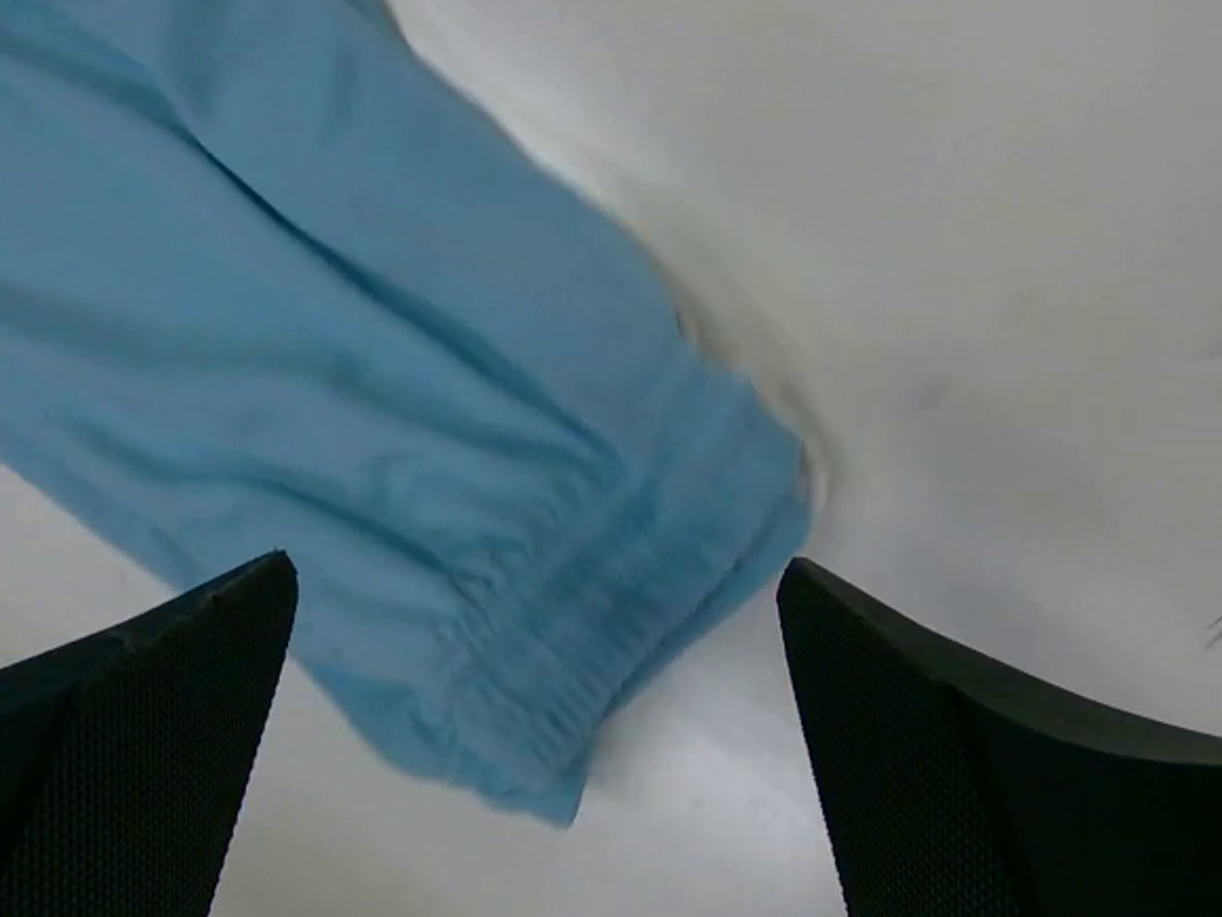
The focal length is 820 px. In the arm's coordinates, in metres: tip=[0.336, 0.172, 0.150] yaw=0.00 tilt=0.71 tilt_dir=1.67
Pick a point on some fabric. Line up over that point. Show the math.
Fabric: at (215, 263)
Spot straight below the gripper: (582, 473)
Gap right in the picture ≈ -0.129 m
Gap up in the picture ≈ 0.069 m
Picture right, in the arm's axes = (cos(yaw), sin(yaw)) = (cos(0.00), sin(0.00)) = (1.000, 0.000)
Picture up, in the arm's axes = (-sin(yaw), cos(yaw)) = (0.000, 1.000)
Move = gap right × picture right + gap up × picture up = -0.129 × (1.000, 0.000) + 0.069 × (0.000, 1.000) = (-0.129, 0.069) m
Target = tip + move = (0.336, 0.172) + (-0.129, 0.069) = (0.207, 0.241) m
Distance to move = √((-0.129)² + 0.069²) = 0.146 m
Lined up already (within 0.02 m)? 0.146 ≥ 0.02, so no
